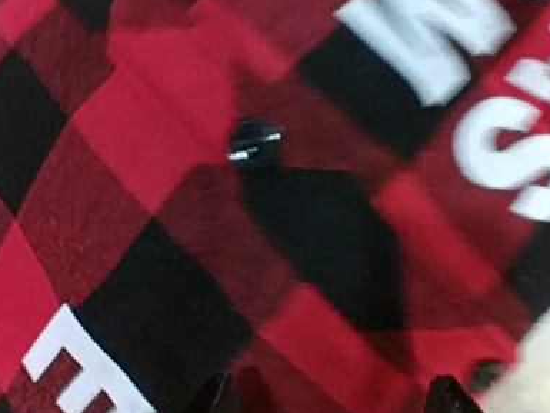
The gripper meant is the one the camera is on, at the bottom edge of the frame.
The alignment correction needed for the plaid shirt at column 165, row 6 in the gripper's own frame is 5 centimetres left and 7 centimetres up.
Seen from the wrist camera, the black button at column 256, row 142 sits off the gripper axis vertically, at 4 centimetres up.
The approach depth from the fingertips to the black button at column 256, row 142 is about 4 centimetres.
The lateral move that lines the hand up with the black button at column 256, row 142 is 2 centimetres left.
